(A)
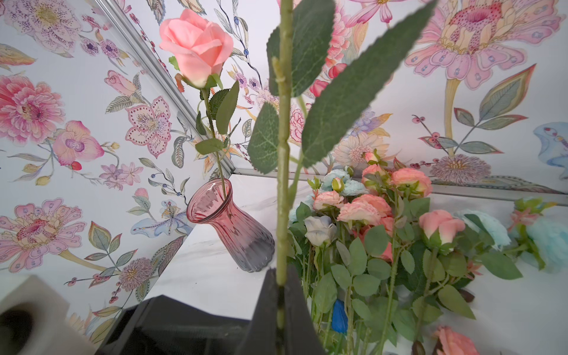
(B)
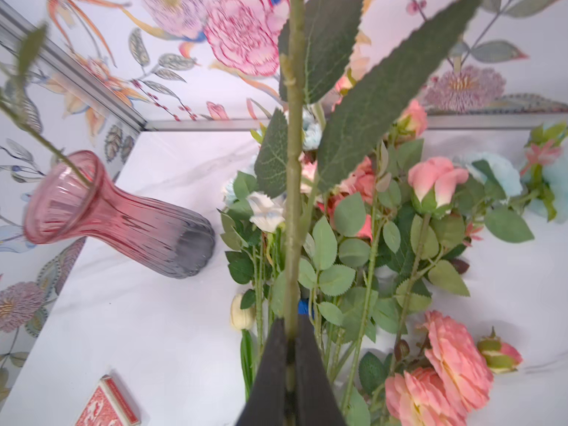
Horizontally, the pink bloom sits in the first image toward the left.
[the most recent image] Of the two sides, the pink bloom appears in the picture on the right.
